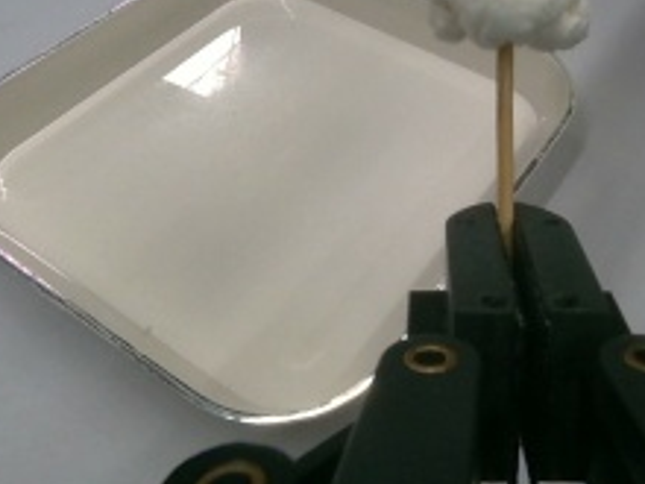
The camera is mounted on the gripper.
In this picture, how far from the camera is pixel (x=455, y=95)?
21.3 cm
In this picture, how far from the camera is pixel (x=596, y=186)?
18.7 cm
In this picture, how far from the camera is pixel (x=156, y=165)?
20.7 cm
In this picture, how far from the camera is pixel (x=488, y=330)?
7.5 cm
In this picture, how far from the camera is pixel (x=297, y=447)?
15.4 cm
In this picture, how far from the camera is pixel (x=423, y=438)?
5.9 cm
